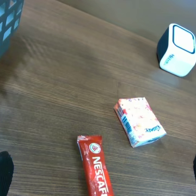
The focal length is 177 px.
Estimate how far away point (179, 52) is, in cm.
44.2
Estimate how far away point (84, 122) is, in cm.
25.4
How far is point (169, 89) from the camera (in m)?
0.416
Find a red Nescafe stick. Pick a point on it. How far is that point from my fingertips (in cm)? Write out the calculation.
Where the fingertips would meet: at (102, 160), depth ≈ 9.5 cm
Red Nescafe stick: at (95, 174), depth ≈ 19.6 cm
Ahead = object depth - fingertip depth = 19.6 - 9.5 = 10.1 cm
Right of the fingertips ≈ -0.9 cm
Down from the fingertips ≈ 5.0 cm
Total distance = sqrt(ahead^2 + right^2 + down^2) = sqrt(10.1^2 + (-0.9)^2 + 5.0^2) = 11.3 cm
